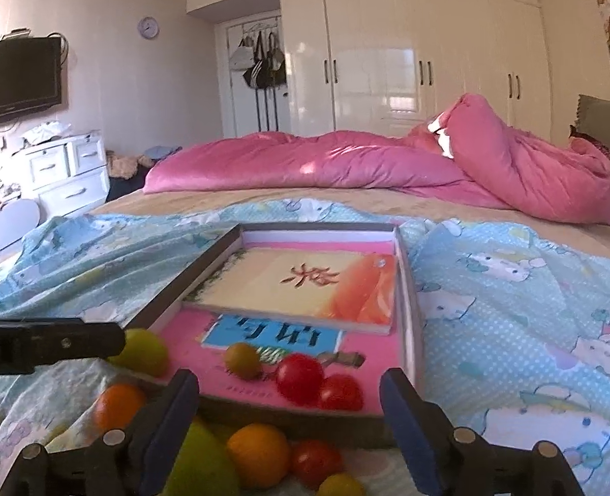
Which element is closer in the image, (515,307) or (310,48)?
(515,307)

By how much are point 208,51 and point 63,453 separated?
3.774m

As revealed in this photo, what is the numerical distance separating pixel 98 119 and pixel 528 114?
332.9 centimetres

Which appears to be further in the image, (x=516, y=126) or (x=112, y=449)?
(x=516, y=126)

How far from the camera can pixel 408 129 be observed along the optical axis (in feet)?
7.983

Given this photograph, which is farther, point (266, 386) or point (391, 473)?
point (266, 386)

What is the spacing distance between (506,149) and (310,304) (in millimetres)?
621

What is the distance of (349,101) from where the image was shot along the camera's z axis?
248.8cm

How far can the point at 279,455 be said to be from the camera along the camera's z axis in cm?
13.2

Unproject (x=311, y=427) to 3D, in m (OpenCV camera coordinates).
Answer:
(0.004, 0.094, 0.145)

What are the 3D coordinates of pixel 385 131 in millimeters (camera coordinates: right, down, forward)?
(689, -1020, 2513)

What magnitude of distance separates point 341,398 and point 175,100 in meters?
3.028

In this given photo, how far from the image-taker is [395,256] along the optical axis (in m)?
0.356

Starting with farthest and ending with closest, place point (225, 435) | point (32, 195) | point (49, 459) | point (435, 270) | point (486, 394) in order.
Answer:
point (32, 195)
point (435, 270)
point (486, 394)
point (225, 435)
point (49, 459)

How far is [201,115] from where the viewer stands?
2.960 m

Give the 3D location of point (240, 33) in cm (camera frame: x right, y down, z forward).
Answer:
(-68.4, -248.8, 289.9)

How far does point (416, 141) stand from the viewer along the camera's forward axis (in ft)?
3.508

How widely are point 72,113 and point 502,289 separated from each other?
228.4cm

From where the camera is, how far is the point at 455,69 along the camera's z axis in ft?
6.811

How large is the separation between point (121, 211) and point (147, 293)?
527 millimetres

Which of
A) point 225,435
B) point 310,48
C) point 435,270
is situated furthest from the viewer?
point 310,48

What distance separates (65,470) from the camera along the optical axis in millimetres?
46

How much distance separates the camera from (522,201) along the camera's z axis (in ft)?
1.853
